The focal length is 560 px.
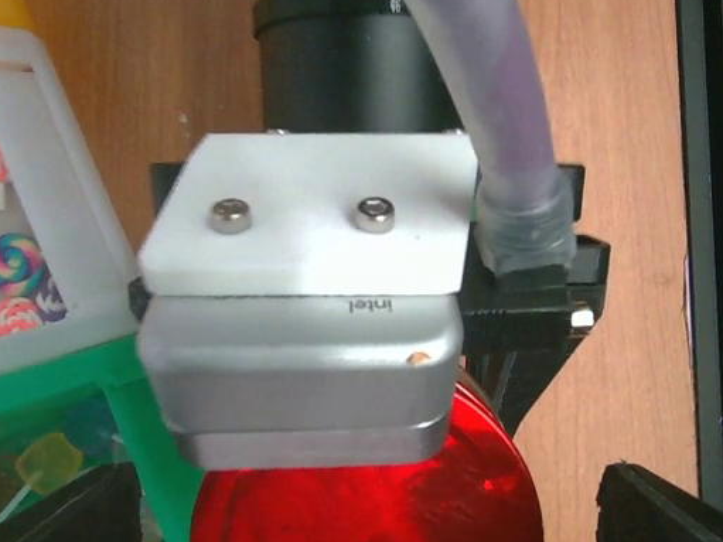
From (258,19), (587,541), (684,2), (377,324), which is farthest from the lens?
(684,2)

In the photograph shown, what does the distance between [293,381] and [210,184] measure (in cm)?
3.4

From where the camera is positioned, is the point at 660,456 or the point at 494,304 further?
the point at 660,456

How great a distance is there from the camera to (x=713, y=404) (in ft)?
0.714

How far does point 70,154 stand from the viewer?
7.86 inches

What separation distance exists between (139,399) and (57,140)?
0.318 feet

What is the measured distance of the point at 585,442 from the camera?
217 mm

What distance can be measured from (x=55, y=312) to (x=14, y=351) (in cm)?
6.3

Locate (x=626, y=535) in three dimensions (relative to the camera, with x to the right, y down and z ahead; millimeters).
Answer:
(42, 42, 84)

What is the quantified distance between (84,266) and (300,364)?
150mm

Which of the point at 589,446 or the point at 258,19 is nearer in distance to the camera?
the point at 258,19

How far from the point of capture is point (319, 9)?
0.125 meters

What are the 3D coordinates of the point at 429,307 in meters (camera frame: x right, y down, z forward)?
(0.008, 0.005, 0.069)

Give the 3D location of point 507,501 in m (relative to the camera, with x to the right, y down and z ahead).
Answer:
(0.025, 0.040, 0.094)

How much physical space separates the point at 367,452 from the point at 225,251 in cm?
3.3

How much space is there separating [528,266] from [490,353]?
1.3cm

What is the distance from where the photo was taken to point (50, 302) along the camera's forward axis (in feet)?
0.728

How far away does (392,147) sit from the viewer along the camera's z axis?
9.3 cm

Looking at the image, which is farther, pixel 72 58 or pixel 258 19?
pixel 72 58

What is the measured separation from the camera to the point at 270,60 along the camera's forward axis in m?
0.138

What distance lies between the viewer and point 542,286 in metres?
0.075

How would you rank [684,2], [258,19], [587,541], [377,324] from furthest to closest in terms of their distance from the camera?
1. [684,2]
2. [587,541]
3. [258,19]
4. [377,324]

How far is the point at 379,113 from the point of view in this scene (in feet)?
0.418
